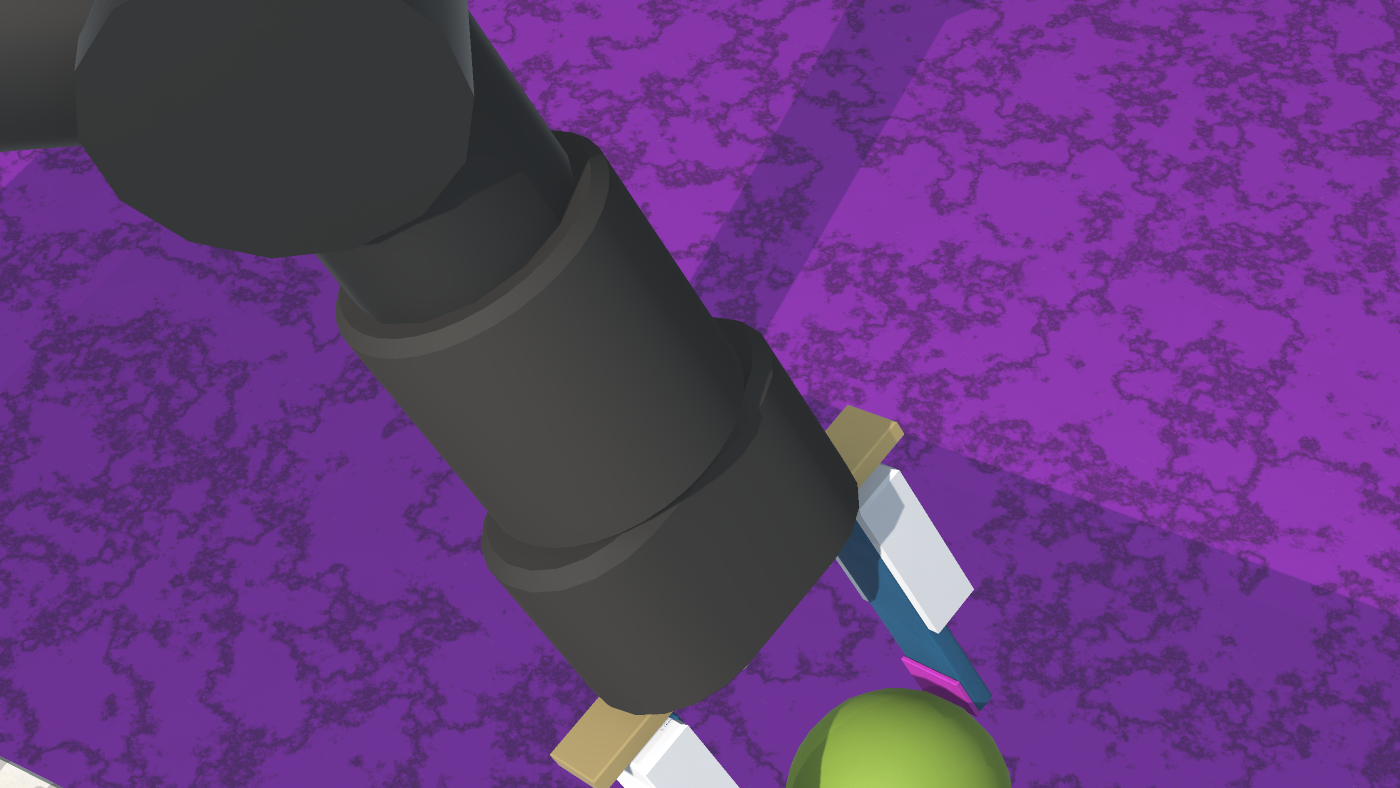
Let me know the depth of the spot at pixel (x=977, y=70). A rough figure will do. Write numbers in words. -> two hundred twenty-one centimetres
Distance between the spot at pixel (x=874, y=665) and the spot at pixel (x=429, y=242) please
A rough figure will do. Write numbers in words. -> one hundred thirty-four centimetres
distance camera the spot at pixel (x=874, y=665)
A rough figure will do. Write numbers in words. -> one hundred seventy-two centimetres
Which has the larger depth value, the spot at pixel (x=429, y=242) or the spot at pixel (x=471, y=517)? -> the spot at pixel (x=471, y=517)
How far into the scene is the spot at pixel (x=60, y=6), counting from the camera? A rough figure will do. Write numbers in words. -> thirty-eight centimetres
